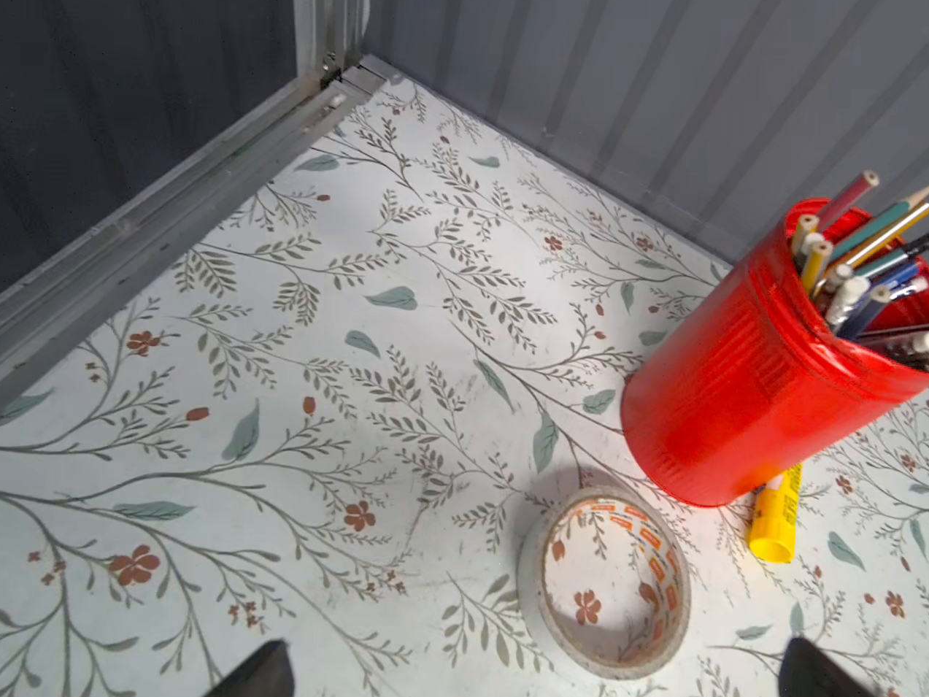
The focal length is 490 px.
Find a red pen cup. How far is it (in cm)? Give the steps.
Position in the image: (750, 391)
Opposite edges: (707, 297), (819, 450)
Apparent size = sqrt((819 - 707)^2 + (450 - 297)^2) = 190 px
Physical size: about 9.4 cm
Distance = focal length * physical size / apparent size = 490 * 9.4 / 190 = 24.2 cm
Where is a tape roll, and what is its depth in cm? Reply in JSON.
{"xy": [604, 574], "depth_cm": 27.9}
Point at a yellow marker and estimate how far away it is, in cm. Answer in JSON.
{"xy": [775, 512], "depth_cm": 31.5}
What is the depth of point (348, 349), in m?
0.291
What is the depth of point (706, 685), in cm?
26.8
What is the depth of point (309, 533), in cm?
23.7
